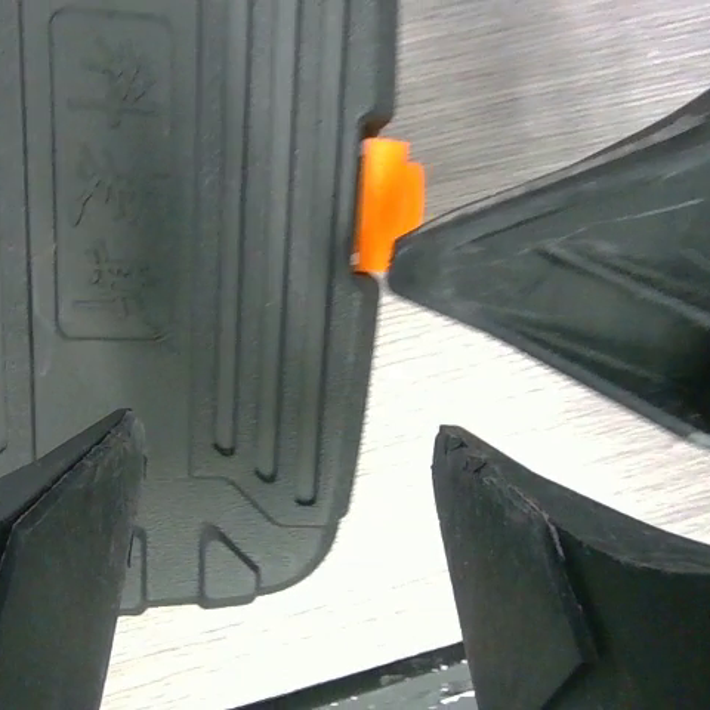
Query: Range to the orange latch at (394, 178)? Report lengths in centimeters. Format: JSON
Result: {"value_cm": 17.3}
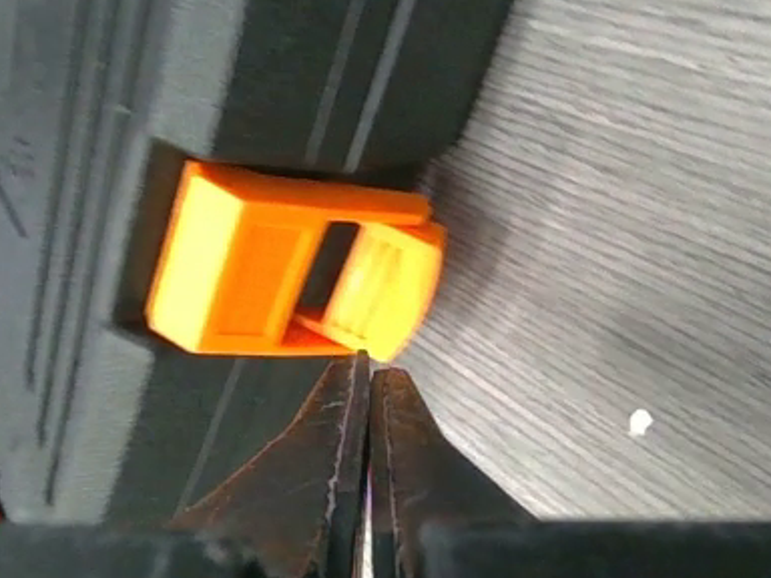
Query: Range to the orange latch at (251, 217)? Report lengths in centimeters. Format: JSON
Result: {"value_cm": 15.1}
